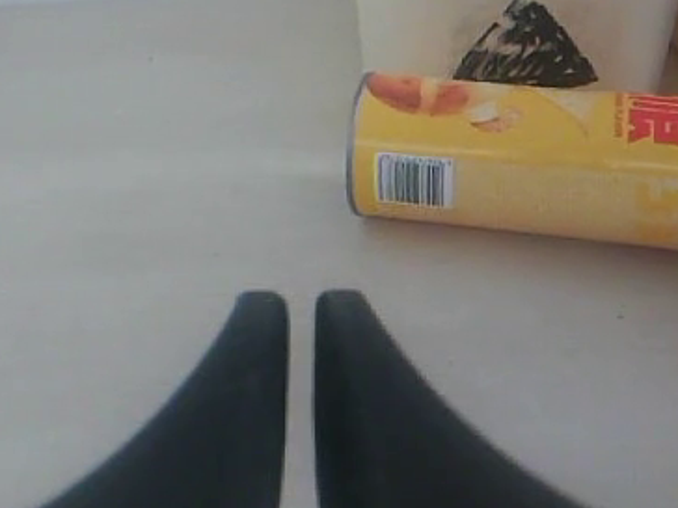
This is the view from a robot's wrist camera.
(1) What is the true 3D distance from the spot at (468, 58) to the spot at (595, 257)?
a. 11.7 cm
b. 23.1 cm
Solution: a.
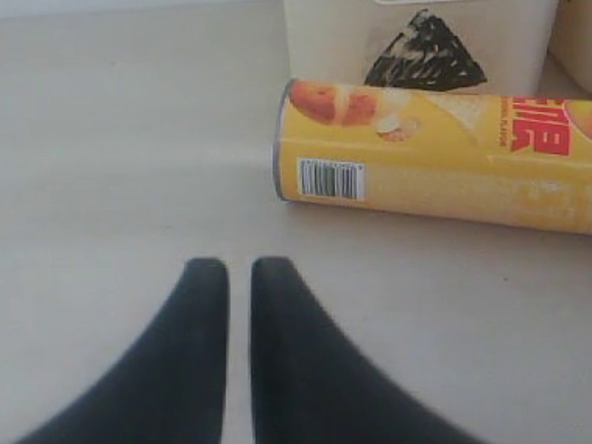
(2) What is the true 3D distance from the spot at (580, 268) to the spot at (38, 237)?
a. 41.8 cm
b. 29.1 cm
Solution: b.
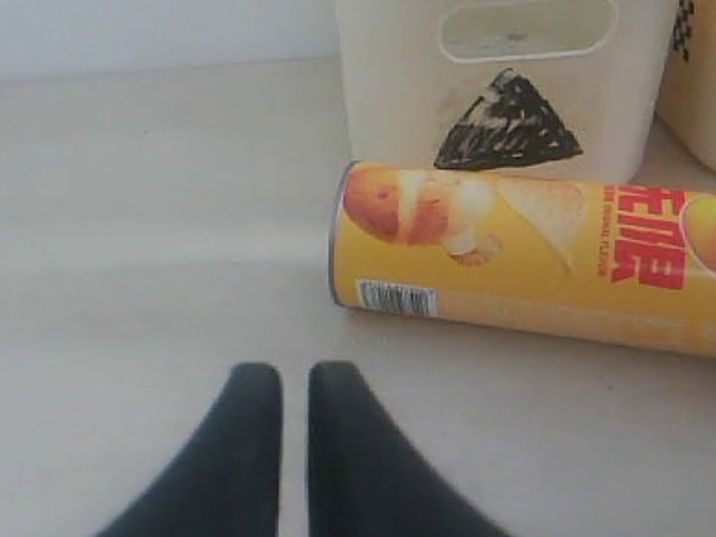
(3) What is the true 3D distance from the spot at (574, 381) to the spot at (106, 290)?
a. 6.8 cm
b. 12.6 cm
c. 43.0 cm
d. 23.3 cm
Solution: d.
